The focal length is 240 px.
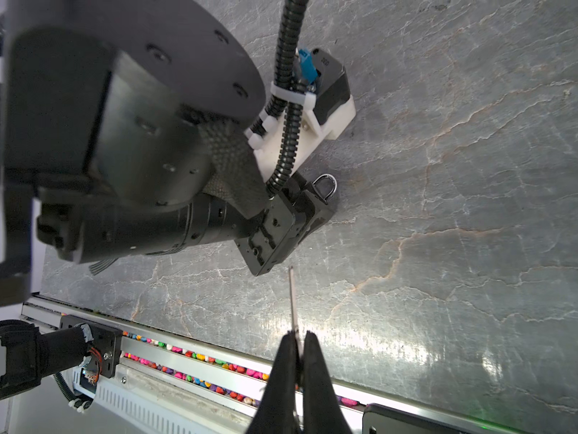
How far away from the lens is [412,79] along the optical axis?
0.792 ft

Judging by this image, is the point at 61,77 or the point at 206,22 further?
the point at 206,22

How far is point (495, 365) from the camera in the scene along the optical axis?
0.633 ft

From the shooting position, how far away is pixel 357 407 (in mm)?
234

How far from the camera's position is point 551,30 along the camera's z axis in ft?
0.630

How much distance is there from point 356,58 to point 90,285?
23.43 inches

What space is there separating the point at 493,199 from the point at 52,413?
79.7cm

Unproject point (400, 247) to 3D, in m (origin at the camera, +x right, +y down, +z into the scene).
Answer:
(0.108, 0.028, 0.233)

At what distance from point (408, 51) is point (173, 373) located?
1.616ft

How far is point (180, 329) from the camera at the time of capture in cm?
36.4

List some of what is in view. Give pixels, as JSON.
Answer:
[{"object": "key", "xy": [293, 301]}]

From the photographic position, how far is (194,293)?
0.357 metres

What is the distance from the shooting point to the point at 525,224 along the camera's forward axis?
19.0 cm

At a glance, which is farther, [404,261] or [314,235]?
[314,235]

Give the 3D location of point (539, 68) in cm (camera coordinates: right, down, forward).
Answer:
(21.1, -11.8, 19.4)

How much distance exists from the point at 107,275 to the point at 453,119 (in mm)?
582

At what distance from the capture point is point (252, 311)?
0.306 metres

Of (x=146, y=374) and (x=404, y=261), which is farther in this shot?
(x=146, y=374)
